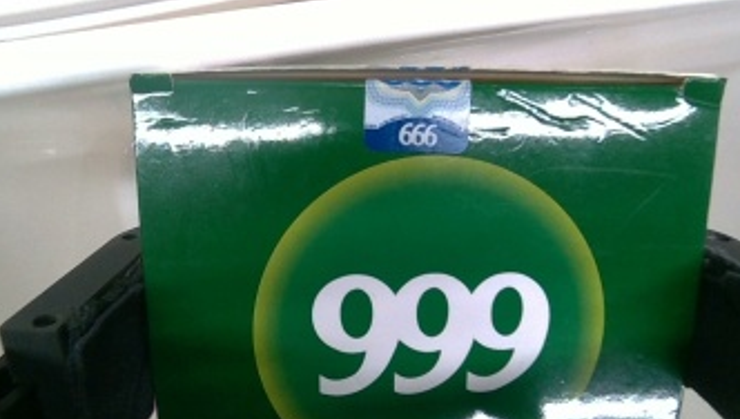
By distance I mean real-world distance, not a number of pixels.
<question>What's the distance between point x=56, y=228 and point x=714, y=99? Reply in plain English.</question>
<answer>Looks like 22.5 cm.</answer>
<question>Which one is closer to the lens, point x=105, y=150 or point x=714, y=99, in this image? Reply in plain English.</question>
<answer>Should be point x=714, y=99.</answer>
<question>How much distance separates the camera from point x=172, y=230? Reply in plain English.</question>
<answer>Depth: 7.0 cm.</answer>
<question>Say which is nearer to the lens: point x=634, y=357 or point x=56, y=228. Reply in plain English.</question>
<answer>Should be point x=634, y=357.</answer>
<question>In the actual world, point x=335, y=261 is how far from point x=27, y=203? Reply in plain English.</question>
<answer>Roughly 18.6 cm.</answer>
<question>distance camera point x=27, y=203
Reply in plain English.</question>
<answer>I'd say 19.8 cm.</answer>
